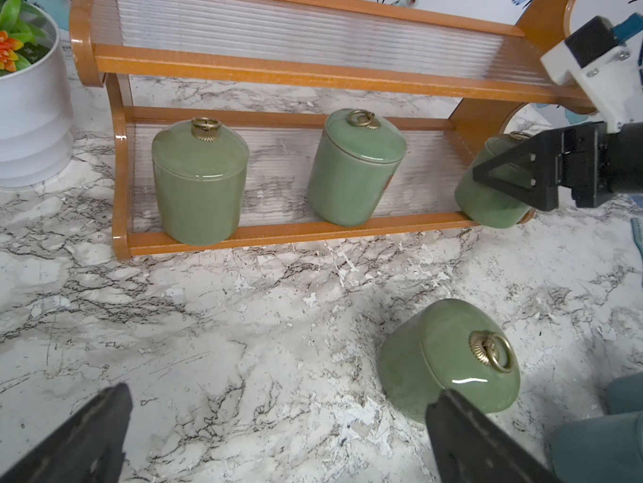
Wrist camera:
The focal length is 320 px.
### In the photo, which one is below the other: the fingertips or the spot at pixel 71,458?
the spot at pixel 71,458

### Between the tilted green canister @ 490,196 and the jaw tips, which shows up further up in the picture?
the tilted green canister @ 490,196

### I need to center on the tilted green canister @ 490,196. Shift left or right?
right

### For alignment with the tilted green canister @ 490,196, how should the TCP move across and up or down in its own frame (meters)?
0.231 to the right; 0.045 down

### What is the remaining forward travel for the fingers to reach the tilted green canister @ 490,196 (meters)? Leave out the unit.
0.254

